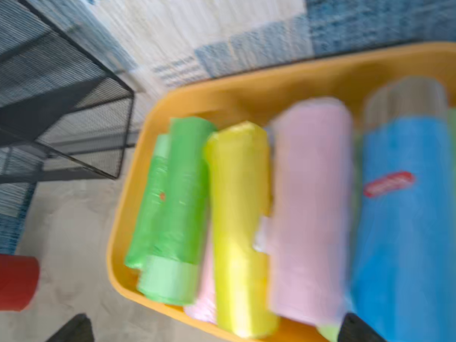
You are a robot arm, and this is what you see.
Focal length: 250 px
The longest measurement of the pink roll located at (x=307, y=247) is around 14 cm.
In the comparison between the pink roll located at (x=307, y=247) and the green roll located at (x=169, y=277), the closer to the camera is the pink roll.
